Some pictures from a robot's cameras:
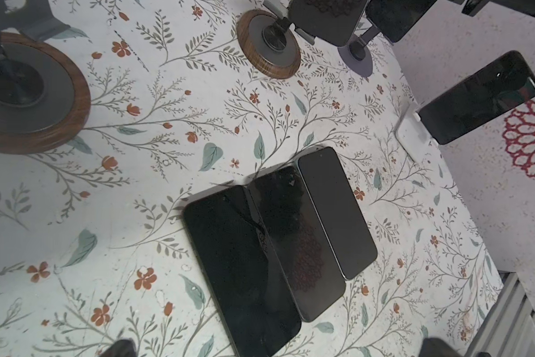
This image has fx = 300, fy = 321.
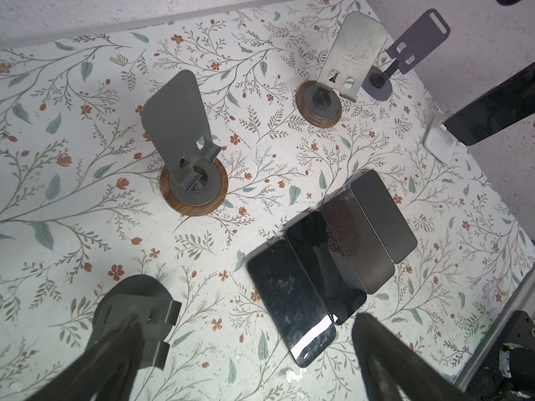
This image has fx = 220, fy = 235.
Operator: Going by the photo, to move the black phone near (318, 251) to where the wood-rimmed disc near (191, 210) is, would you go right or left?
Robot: left
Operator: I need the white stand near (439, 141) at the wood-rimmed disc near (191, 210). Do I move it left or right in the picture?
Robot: left
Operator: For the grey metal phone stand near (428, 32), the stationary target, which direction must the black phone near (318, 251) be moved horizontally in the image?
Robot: right
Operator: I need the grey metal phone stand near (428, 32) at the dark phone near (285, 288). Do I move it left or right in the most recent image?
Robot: left
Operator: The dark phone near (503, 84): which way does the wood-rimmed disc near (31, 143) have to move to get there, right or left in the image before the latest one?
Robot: right
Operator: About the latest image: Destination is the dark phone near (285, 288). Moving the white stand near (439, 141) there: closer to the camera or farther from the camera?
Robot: closer
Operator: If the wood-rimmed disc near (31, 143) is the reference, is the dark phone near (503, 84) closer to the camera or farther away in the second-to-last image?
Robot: farther
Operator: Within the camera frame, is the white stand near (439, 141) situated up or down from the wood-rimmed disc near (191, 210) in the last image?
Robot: up
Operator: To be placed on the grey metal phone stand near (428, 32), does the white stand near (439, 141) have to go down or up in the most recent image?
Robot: up
